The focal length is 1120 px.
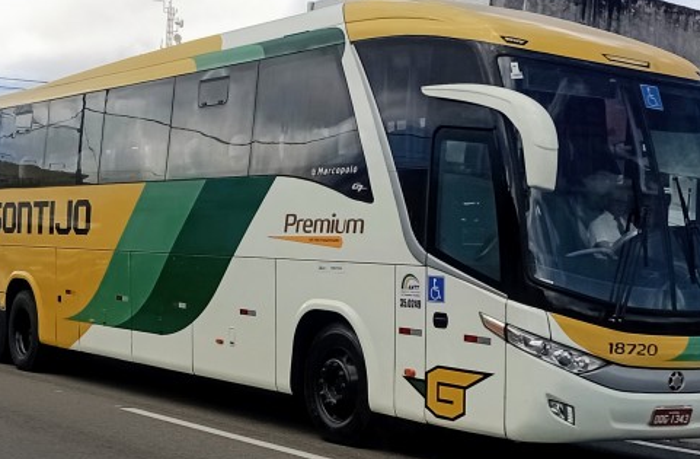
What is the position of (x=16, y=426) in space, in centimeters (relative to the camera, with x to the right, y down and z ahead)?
(-310, 183, 1045)

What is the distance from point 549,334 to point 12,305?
1007cm

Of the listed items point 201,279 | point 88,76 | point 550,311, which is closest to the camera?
point 550,311

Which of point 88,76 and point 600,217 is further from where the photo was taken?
point 88,76

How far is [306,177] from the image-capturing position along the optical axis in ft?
33.5

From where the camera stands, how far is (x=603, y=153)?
8431 mm

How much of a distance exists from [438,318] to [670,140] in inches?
90.3

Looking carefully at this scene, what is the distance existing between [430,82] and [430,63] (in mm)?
170

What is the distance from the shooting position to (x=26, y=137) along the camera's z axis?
629 inches

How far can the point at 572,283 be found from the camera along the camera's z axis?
8.06m

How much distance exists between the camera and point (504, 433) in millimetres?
8197

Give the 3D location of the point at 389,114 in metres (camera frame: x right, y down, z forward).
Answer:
(0.33, -0.96, 9.38)

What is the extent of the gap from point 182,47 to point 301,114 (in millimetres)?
2823

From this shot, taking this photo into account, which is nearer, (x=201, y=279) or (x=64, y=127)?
(x=201, y=279)

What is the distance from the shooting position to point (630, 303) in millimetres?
8117

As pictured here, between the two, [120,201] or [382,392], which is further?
[120,201]

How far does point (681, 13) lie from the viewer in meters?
36.3

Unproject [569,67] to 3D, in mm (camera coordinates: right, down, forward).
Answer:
(1710, -1257, 8755)

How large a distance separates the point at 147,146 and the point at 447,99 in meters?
5.12

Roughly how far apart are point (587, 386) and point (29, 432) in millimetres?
5114

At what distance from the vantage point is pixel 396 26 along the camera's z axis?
9.50 meters

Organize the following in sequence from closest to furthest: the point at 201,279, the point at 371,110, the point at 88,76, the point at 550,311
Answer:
the point at 550,311, the point at 371,110, the point at 201,279, the point at 88,76

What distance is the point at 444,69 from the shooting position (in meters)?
8.96
